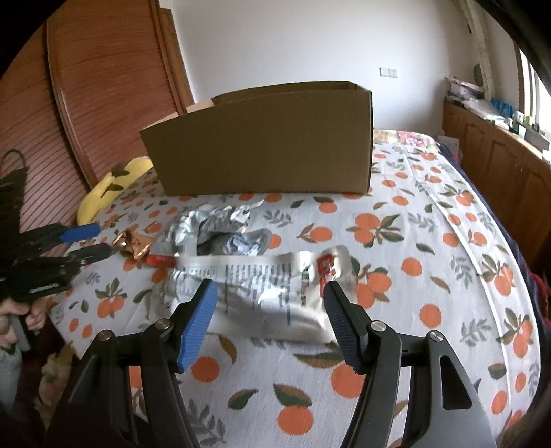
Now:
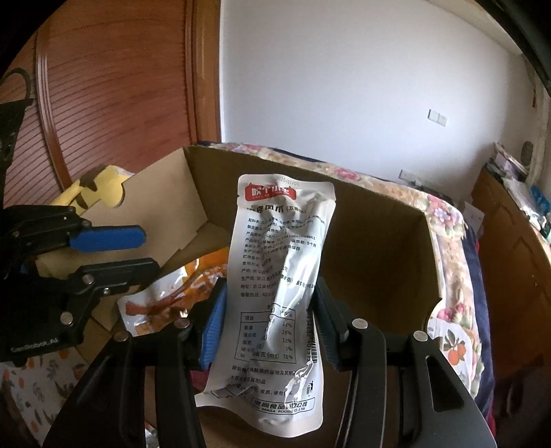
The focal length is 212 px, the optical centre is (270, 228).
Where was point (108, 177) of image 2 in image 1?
[136, 163]
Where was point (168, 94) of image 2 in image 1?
[161, 108]
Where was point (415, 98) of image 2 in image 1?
[364, 62]
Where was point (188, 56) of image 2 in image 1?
[169, 76]
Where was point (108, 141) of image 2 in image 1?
[123, 149]
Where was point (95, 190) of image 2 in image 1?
[127, 174]
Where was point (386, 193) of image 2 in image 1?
hidden
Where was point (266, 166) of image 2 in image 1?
[261, 89]
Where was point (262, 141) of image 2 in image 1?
hidden
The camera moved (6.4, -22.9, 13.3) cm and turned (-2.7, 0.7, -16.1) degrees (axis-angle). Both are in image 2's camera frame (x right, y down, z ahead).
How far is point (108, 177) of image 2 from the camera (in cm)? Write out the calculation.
Same point in image 1: (136, 163)
Lens distortion: too large to triangulate
Depth by eye ≈ 45.1 cm
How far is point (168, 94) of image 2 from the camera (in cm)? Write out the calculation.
Same point in image 1: (161, 108)
Lens distortion: too large to triangulate
Depth by eye ≈ 73.0 cm
